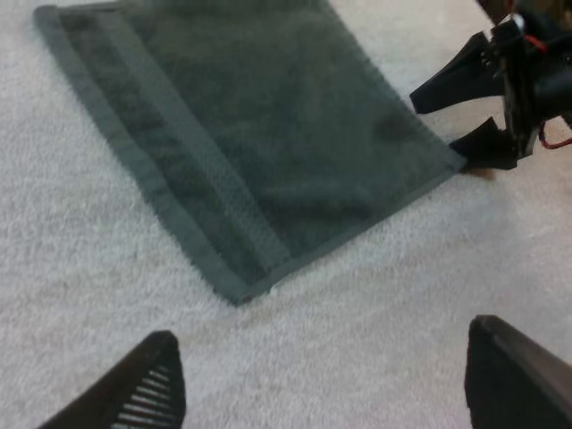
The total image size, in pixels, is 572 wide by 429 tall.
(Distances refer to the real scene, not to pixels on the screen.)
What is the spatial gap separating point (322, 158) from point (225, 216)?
0.347ft

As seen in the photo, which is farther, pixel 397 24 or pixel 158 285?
pixel 397 24

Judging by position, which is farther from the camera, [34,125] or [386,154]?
[386,154]

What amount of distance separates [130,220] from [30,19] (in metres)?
0.166

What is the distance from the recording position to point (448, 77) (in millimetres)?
465

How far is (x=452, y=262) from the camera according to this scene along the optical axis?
0.432 m

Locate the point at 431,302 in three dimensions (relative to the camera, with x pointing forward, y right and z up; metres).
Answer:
(0.405, 0.099, -0.058)

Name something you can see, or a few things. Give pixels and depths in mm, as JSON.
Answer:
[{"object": "spread towel", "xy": [259, 134], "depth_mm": 411}]

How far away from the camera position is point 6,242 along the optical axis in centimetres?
30.2

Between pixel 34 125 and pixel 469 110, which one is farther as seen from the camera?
pixel 469 110

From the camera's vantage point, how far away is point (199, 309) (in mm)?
322

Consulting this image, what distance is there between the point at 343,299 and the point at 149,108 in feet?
0.613

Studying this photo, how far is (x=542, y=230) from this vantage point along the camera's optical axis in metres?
0.487

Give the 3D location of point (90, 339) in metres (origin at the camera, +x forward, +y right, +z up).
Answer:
(0.293, -0.111, -0.061)

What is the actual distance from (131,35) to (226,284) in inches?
8.03

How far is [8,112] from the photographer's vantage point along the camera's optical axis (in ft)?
1.107

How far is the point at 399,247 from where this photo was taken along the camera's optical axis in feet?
1.372

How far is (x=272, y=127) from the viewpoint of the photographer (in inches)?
16.56
